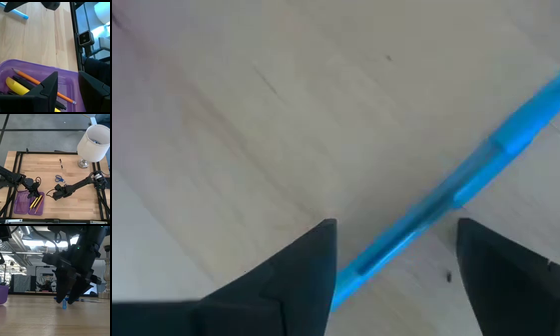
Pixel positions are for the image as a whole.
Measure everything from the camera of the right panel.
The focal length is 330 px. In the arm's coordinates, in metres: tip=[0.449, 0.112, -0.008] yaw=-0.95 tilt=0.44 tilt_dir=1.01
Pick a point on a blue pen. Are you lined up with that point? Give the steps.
Blue pen: pixel (492, 159)
Spot straight below the gripper: (403, 234)
Offset right in the image ≈ 0.029 m
Offset up in the image ≈ 0.025 m
Image right, in the arm's axes = (cos(yaw), sin(yaw)) = (cos(-0.95), sin(-0.95)) = (0.582, -0.813)
Image up, in the arm's axes = (-sin(yaw), cos(yaw)) = (0.813, 0.582)
Move = offset right * image right + offset up * image up = 0.029 * (0.582, -0.813) + 0.025 * (0.813, 0.582) = (0.037, -0.009) m
New position = tip + move = (0.449, 0.112) + (0.037, -0.009) = (0.486, 0.103) m
Length of the move = sqrt(0.037^2 + (-0.009)^2) = 0.038 m
Lined up (within 0.02 m)? 0.038 >= 0.02, so no
